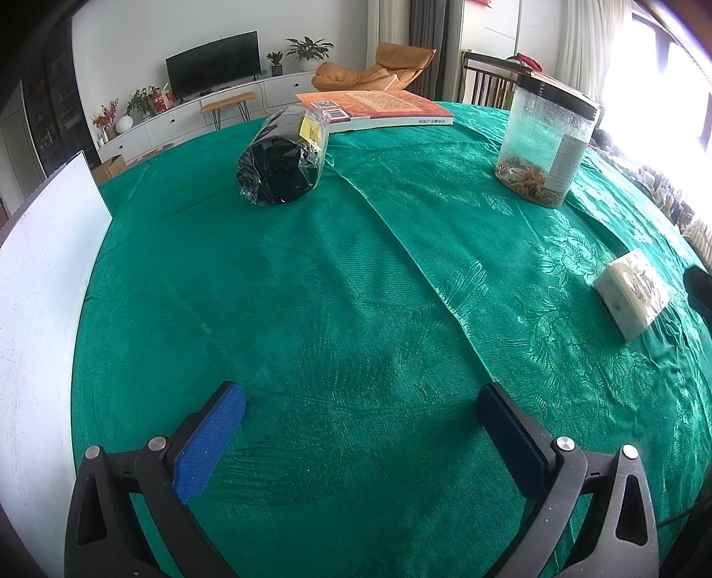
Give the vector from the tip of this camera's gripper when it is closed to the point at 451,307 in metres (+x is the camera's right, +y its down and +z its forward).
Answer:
(0.046, -0.034, 0.004)

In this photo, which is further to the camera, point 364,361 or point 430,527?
point 364,361

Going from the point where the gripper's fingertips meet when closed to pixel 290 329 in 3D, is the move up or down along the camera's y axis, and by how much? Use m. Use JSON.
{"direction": "up", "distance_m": 0.023}

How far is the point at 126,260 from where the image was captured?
6.24 inches

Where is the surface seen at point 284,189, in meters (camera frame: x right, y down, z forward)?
(-0.052, -0.080, 0.173)

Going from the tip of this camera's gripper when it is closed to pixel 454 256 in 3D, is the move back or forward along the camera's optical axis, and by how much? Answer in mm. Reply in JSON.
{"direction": "forward", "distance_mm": 26}

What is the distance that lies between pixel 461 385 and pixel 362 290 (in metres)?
0.07

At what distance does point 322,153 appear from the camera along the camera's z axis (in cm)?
17.9

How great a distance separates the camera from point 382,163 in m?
0.23

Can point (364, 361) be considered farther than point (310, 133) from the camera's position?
No

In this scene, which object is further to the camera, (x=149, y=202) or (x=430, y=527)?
(x=149, y=202)

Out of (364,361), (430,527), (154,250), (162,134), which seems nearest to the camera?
(430,527)

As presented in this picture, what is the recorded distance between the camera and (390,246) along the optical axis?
161mm

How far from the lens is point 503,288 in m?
0.14

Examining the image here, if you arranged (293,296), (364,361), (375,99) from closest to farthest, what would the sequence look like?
(364,361), (293,296), (375,99)

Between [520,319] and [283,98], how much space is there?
9.062 ft

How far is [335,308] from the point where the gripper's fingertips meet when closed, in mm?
35

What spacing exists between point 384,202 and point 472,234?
2.63 inches

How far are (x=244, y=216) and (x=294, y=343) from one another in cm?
11.6

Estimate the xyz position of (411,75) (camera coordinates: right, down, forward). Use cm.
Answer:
(38.8, -173.4, 150.7)

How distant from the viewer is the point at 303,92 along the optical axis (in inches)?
77.54

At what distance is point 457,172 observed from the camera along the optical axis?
22.8 centimetres

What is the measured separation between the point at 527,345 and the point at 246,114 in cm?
272.8

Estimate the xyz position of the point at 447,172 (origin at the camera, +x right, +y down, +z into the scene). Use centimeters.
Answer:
(8.1, -12.4, 22.7)

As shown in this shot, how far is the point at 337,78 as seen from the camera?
1474 millimetres

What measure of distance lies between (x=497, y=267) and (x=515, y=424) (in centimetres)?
10.6

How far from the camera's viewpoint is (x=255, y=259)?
154 millimetres
